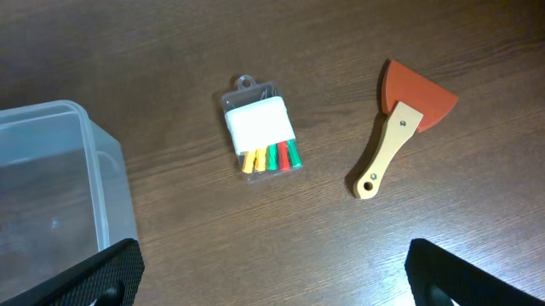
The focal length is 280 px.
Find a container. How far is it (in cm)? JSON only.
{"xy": [66, 215], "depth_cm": 32.3}
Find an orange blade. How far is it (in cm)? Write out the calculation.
Location: (407, 87)
Endpoints: (383, 83), (443, 117)
Size in pixels = √((443 - 383)² + (117 - 83)²) = 69 px
True size ≈ 8.5 cm
Distance = focal length · true size / size in pixels = 280 · 8.5 / 69 = 34.5 cm
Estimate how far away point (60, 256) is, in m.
0.31
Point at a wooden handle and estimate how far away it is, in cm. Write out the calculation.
Location: (402, 122)
Endpoints: (357, 196), (411, 108)
Size in pixels = √((411 - 357)² + (196 - 108)²) = 103 px
True size ≈ 12.9 cm
Distance = focal length · true size / size in pixels = 280 · 12.9 / 103 = 35.1 cm
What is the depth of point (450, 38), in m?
0.38
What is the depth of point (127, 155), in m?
0.34
